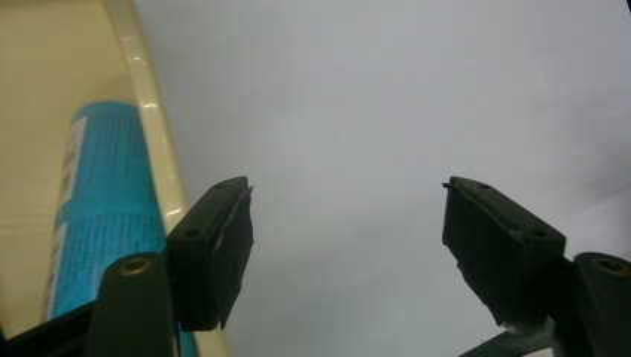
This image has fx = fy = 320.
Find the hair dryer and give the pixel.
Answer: Not in frame.
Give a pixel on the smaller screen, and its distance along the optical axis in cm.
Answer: No smaller screen in this image.
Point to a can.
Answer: (104, 201)
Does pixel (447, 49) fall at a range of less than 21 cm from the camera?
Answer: Nope.
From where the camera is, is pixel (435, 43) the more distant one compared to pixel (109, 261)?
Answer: Yep.
